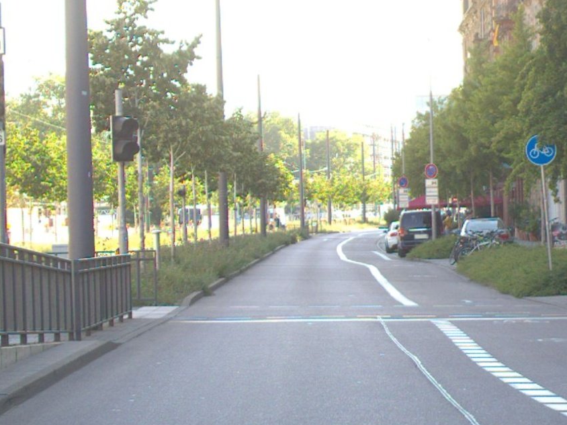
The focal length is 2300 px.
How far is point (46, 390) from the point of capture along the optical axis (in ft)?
61.3

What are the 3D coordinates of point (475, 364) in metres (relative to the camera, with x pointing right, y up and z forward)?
(1.89, -1.48, 22.61)

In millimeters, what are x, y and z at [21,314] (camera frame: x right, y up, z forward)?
(-2469, -958, 21791)

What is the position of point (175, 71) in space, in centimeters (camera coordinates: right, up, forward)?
(-217, 281, 4631)

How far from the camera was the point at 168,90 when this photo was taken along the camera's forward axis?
4618cm

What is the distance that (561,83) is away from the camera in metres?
55.2

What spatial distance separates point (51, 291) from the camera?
2394 cm

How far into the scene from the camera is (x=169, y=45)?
46.3m

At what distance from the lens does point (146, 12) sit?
4653cm

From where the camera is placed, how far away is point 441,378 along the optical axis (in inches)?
816

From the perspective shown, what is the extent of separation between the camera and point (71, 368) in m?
20.6

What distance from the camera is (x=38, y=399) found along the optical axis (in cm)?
1805
